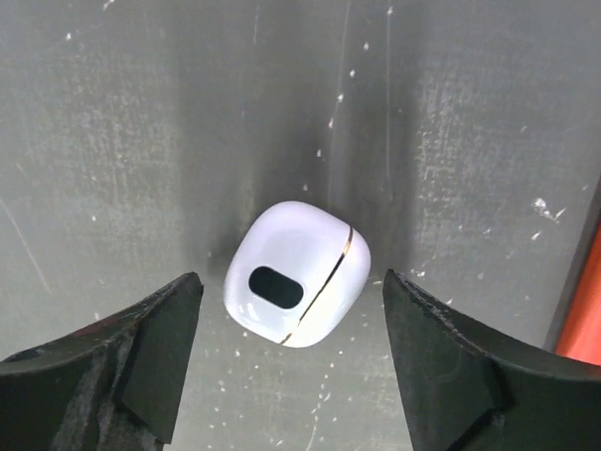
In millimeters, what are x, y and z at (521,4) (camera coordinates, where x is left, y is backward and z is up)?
(-65, -114, 65)

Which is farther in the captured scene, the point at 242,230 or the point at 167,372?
the point at 242,230

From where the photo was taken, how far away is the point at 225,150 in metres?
0.137

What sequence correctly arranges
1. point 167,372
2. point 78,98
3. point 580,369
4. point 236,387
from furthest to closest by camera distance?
point 236,387 > point 78,98 > point 167,372 > point 580,369

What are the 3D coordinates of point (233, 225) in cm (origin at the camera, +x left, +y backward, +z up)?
(2.5, -14.9, 0.0)

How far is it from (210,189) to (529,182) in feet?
0.373

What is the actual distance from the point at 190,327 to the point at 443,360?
85mm

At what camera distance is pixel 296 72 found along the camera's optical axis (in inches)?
4.93

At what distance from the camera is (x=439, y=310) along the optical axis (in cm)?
10.5

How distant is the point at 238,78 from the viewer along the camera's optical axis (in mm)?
127

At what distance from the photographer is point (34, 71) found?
13.0 cm

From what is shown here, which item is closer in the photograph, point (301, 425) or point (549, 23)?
point (549, 23)

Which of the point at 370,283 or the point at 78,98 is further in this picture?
the point at 370,283

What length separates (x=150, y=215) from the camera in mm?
149

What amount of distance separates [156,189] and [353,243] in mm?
75

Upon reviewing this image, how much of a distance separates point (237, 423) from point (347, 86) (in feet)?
0.542

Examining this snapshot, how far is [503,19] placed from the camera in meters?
0.116

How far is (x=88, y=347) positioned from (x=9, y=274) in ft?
0.386

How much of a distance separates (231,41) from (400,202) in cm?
7.8

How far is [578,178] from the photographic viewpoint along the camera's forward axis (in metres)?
0.133

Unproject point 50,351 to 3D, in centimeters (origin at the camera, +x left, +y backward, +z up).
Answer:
(5.1, -7.8, -2.5)

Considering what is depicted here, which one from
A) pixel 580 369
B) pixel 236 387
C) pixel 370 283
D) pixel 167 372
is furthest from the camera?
pixel 236 387

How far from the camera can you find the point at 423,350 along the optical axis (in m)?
0.103
